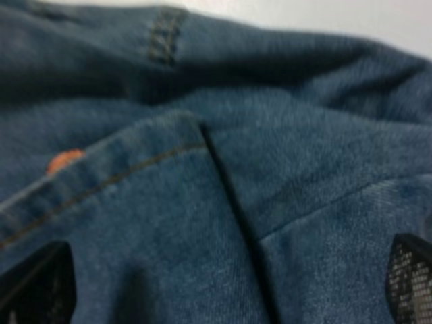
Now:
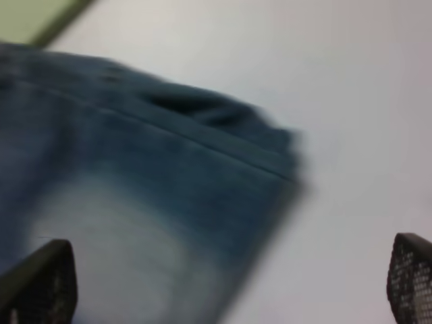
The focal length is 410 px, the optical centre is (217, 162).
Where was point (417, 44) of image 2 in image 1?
out of view
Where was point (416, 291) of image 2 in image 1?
on the gripper
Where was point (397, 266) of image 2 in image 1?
on the gripper
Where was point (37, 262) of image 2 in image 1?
on the gripper
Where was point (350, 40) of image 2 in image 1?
out of view
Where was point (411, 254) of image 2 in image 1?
on the gripper
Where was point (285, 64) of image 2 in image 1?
out of view
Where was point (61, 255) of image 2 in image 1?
on the gripper
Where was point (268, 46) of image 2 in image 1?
out of view
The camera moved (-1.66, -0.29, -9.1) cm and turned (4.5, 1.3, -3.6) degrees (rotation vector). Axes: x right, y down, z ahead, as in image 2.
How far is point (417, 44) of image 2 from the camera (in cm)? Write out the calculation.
Match in image 1: out of view, so can't triangulate
Depth: about 26.8 cm
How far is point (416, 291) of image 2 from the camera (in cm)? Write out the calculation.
Match in image 1: it moves with the camera, so can't triangulate
Depth: about 11.3 cm
